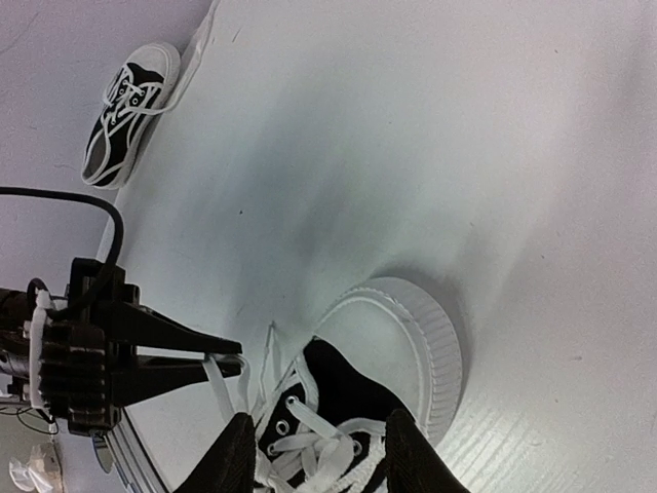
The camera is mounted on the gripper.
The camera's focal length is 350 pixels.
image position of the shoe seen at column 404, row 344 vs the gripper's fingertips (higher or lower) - higher
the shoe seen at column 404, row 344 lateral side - right
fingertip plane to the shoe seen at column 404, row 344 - 6 cm
